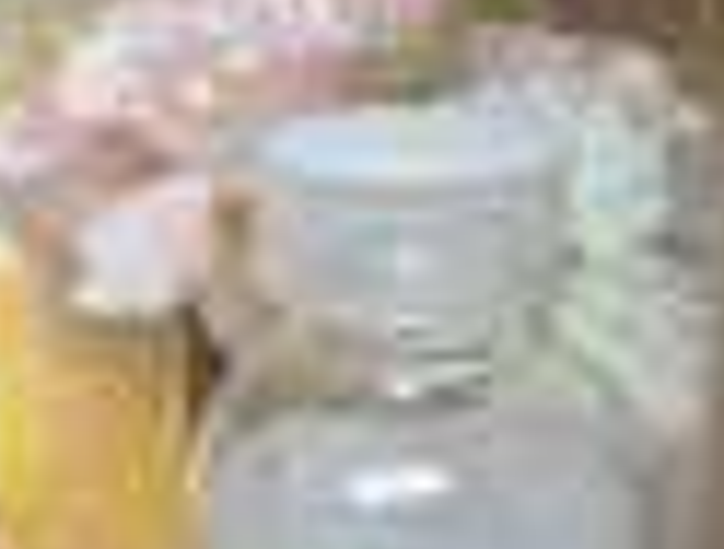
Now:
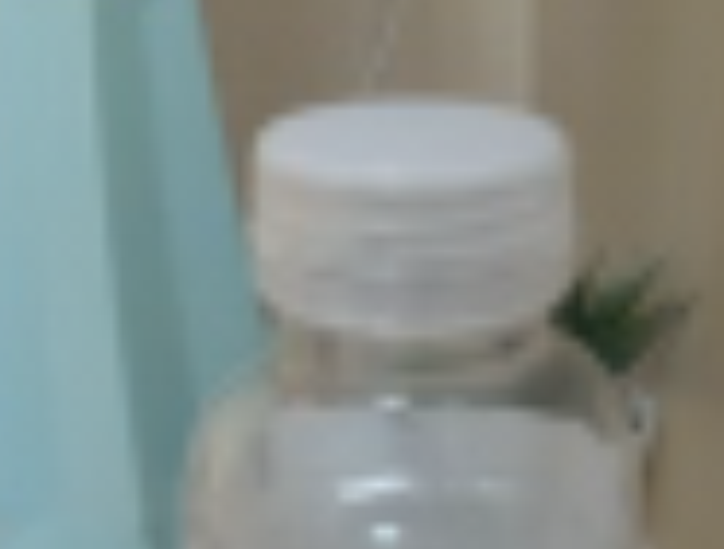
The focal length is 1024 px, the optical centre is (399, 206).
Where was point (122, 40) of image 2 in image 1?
out of view
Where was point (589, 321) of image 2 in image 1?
out of view
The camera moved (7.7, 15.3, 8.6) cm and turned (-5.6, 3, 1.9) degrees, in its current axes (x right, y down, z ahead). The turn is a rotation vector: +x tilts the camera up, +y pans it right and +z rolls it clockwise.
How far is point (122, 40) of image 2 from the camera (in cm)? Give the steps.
Same point in image 1: out of view, so can't triangulate
Depth ≈ 22.9 cm
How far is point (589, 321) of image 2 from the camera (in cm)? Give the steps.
Same point in image 1: out of view, so can't triangulate
Depth ≈ 29.3 cm
